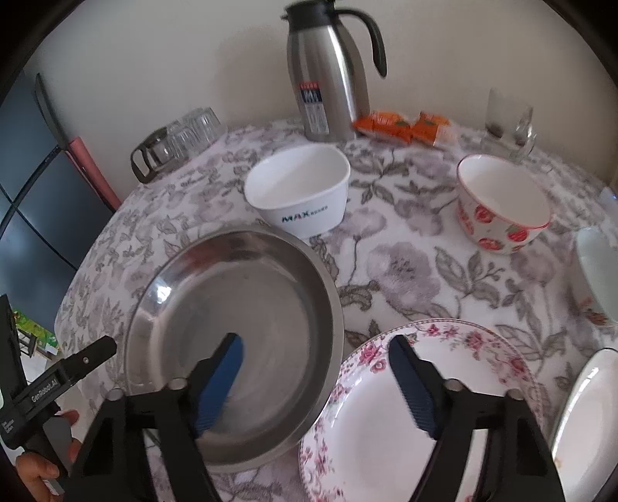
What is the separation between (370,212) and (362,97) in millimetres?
231

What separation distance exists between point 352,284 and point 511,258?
0.179 meters

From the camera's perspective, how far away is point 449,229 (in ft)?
0.734

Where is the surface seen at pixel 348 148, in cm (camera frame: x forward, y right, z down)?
(34.7, 5.8, -20.1)

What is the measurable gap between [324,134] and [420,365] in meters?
0.391

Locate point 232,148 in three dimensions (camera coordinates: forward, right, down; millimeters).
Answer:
(459, -180, -277)

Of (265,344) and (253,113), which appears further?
(253,113)

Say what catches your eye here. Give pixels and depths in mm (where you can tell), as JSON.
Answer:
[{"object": "plain white plate", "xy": [587, 409]}, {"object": "worktop", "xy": [406, 267], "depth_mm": 212}, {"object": "flowered plate", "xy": [386, 425], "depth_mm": 142}, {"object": "steel plate", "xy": [240, 328]}]

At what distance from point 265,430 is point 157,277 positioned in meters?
0.204

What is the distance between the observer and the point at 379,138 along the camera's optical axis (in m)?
0.335

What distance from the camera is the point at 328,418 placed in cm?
14.6

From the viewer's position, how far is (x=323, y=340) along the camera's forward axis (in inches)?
6.90

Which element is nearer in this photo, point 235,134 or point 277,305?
point 277,305

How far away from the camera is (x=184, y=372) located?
0.200 meters

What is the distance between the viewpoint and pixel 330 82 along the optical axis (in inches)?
10.95

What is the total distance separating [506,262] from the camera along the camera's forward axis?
18.6cm

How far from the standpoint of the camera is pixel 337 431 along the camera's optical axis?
14.4 centimetres

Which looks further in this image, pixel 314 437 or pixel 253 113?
pixel 253 113
